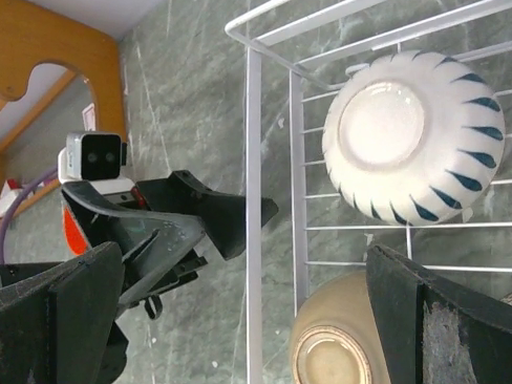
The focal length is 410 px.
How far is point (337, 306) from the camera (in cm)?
25.1
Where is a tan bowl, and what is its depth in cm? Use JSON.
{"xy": [339, 369], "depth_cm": 23.4}
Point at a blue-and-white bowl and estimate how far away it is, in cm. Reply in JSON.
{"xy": [413, 136], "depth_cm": 22.3}
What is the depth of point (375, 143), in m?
0.237
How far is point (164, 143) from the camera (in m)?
0.536
